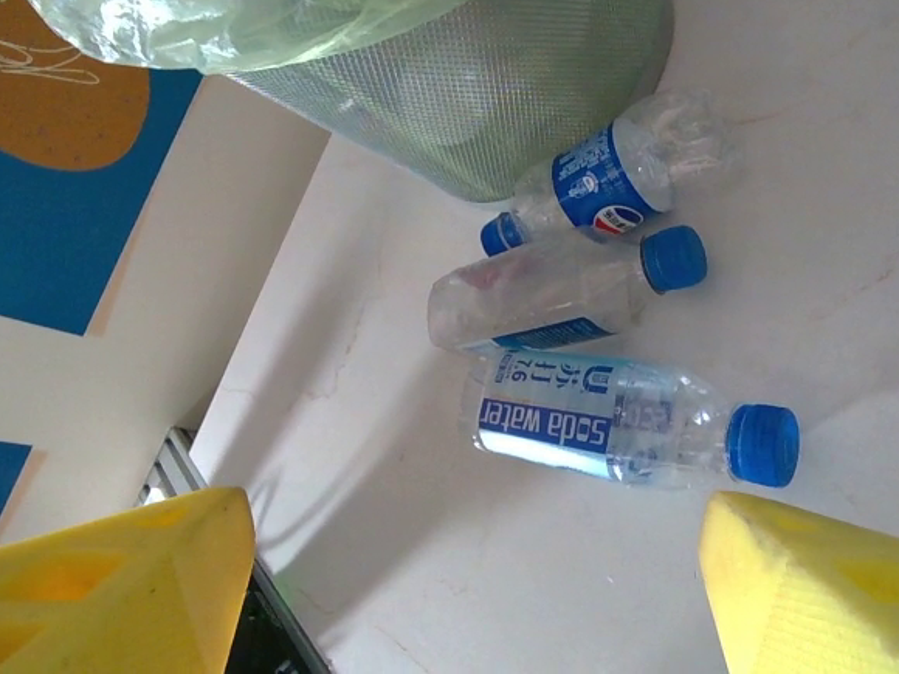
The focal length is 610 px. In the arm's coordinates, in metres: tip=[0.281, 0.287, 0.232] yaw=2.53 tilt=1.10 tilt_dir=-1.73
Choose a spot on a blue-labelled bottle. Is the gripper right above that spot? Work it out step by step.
Blue-labelled bottle: pixel (614, 419)
Where the gripper would land: (832, 570)
Error right in the image ≈ -0.060 m
Error up in the image ≈ 0.061 m
Image right, in the arm's axes = (cos(yaw), sin(yaw)) = (cos(2.53), sin(2.53)) = (-0.819, 0.574)
Image up, in the arm's axes = (-sin(yaw), cos(yaw)) = (-0.574, -0.819)
Move = error right * image right + error up * image up = -0.060 * (-0.819, 0.574) + 0.061 * (-0.574, -0.819) = (0.014, -0.084) m
New position = tip + move = (0.281, 0.287) + (0.014, -0.084) = (0.295, 0.203) m
Distance to move = sqrt(0.014^2 + (-0.084)^2) = 0.085 m
Lined up (within 0.02 m)? 0.085 >= 0.02, so no
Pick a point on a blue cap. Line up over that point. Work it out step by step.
Blue cap: pixel (761, 437)
Where the gripper would land: (832, 570)
Error right in the image ≈ -0.004 m
Error up in the image ≈ 0.046 m
Image right, in the arm's axes = (cos(yaw), sin(yaw)) = (cos(2.53), sin(2.53)) = (-0.819, 0.574)
Image up, in the arm's axes = (-sin(yaw), cos(yaw)) = (-0.574, -0.819)
Move = error right * image right + error up * image up = -0.004 * (-0.819, 0.574) + 0.046 * (-0.574, -0.819) = (-0.023, -0.040) m
New position = tip + move = (0.281, 0.287) + (-0.023, -0.040) = (0.258, 0.247) m
Distance to move = sqrt((-0.023)^2 + (-0.040)^2) = 0.046 m
Lined up before the move (within 0.02 m)? 0.046 >= 0.02, so no
